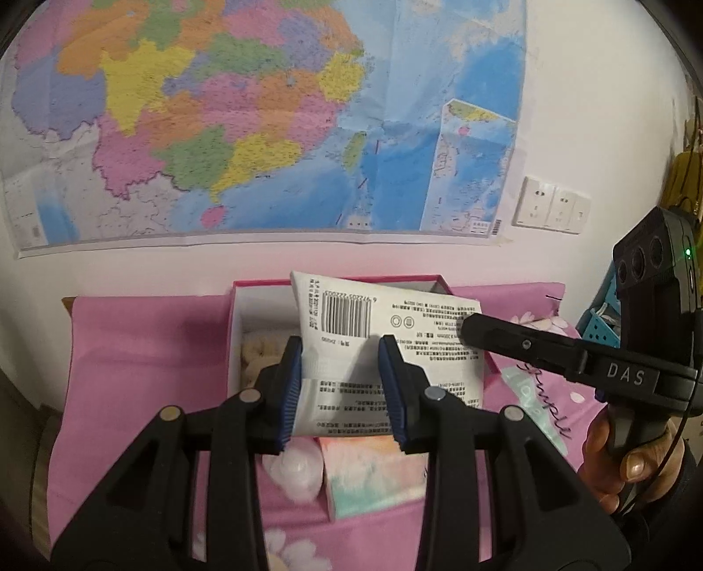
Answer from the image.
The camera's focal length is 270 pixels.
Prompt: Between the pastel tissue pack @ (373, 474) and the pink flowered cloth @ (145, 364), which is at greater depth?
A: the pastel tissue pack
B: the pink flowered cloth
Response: B

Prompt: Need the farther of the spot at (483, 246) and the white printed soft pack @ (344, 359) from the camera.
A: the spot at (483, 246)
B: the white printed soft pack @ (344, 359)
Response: A

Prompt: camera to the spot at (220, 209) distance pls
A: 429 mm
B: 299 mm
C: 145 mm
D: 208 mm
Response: B

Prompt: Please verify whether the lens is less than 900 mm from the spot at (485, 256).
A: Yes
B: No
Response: A

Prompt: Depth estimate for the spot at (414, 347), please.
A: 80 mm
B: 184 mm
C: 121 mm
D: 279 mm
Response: C

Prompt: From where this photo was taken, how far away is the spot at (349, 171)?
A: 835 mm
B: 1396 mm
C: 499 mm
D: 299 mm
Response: D

